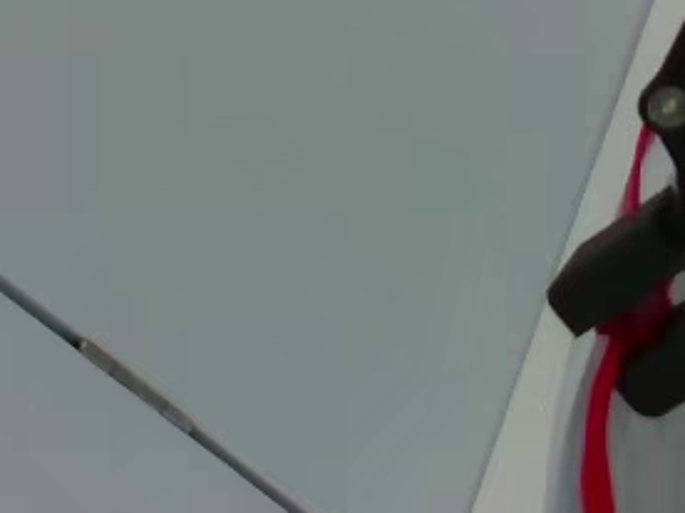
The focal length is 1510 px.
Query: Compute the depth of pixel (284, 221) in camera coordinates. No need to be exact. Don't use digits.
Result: forty-nine centimetres
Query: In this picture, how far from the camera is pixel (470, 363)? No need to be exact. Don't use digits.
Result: fifty-five centimetres
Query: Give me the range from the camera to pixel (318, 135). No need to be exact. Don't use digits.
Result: fifty centimetres
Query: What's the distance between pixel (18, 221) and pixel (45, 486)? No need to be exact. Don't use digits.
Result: seven centimetres
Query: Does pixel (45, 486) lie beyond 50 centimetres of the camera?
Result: no
